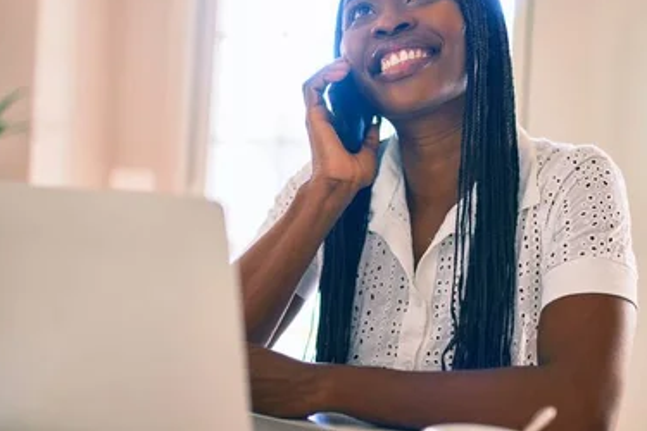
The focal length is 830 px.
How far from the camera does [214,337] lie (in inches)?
23.1

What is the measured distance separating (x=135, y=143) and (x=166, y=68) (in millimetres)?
369

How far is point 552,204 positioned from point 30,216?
768 millimetres

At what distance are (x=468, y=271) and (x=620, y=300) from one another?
25 centimetres

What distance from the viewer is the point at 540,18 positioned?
237 cm

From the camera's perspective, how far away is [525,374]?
0.93m

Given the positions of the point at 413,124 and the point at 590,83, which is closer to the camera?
the point at 413,124

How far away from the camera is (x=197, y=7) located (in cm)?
352

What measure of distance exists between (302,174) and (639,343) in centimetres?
115

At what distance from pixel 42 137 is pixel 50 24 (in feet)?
1.49

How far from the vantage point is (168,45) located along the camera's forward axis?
11.7 feet

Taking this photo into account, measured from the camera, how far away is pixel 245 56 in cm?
345

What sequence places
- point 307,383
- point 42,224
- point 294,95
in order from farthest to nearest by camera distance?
point 294,95, point 307,383, point 42,224

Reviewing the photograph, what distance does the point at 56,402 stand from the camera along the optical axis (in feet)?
2.39

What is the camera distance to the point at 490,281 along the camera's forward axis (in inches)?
47.2

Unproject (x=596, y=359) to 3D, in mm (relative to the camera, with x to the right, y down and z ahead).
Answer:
(319, 169, 958)

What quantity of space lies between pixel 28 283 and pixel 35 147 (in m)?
2.90

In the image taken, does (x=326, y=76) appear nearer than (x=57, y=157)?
Yes

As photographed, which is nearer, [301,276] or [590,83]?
[301,276]

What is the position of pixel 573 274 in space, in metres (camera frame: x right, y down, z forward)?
(0.32, 0.08, 1.05)

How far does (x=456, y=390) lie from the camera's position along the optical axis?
3.02 ft

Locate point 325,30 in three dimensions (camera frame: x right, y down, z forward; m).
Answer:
(0.01, -0.72, 3.24)

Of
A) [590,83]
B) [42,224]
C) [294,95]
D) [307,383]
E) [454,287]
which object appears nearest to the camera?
[42,224]
